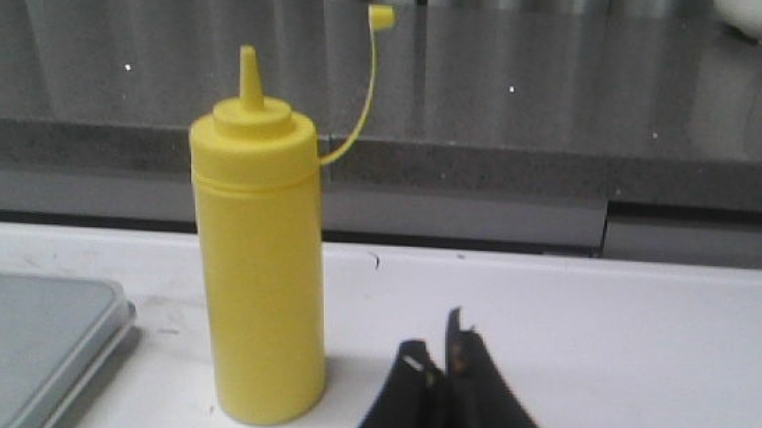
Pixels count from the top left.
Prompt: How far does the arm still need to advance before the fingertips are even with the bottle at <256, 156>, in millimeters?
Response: Roughly 209 millimeters ahead of the tips.

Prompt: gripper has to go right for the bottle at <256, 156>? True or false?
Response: False.

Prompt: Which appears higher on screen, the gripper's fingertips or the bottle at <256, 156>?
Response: The bottle at <256, 156> is higher in the picture.

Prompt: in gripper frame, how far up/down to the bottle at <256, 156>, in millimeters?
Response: It's 22 millimeters down.

